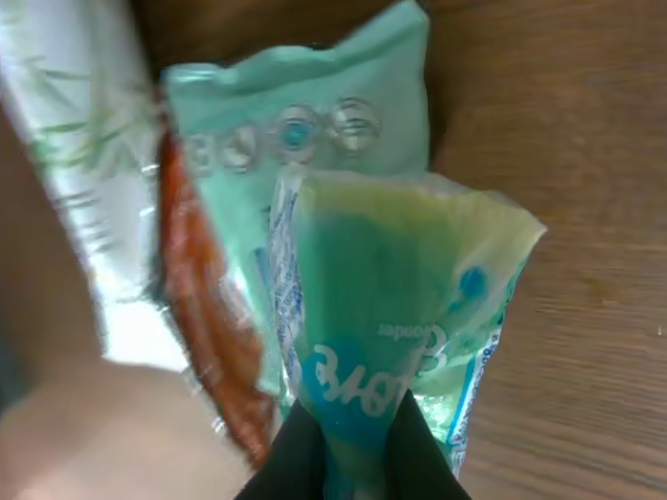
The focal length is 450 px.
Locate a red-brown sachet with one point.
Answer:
(198, 334)

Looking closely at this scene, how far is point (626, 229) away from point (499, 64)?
0.056 metres

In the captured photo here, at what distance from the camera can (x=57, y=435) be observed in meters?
0.522

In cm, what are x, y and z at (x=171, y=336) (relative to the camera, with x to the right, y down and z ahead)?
(-7.4, 4.0, 21.0)

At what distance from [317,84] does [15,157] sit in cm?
28.2

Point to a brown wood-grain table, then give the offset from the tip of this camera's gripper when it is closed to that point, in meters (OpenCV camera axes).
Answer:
(635, 209), offset (0.075, -0.045, 0.019)

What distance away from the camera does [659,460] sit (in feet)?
0.447

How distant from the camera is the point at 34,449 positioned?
0.611 metres

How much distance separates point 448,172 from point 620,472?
4.55 inches

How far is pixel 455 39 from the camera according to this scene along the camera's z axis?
123mm

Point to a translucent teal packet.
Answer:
(385, 349)

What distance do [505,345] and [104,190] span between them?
15.9 centimetres

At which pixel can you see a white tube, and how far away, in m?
(67, 139), 0.167 m

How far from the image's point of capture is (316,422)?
2.93 inches

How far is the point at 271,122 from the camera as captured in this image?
0.117 metres

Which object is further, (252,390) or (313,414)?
(252,390)

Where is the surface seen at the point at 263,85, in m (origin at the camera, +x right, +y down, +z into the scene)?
(-0.018, -0.044, 0.120)

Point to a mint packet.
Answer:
[289,127]

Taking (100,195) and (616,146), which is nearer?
(616,146)

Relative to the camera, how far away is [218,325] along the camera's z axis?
0.194 m

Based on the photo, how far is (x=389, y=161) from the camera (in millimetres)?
115

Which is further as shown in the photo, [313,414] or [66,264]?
[66,264]
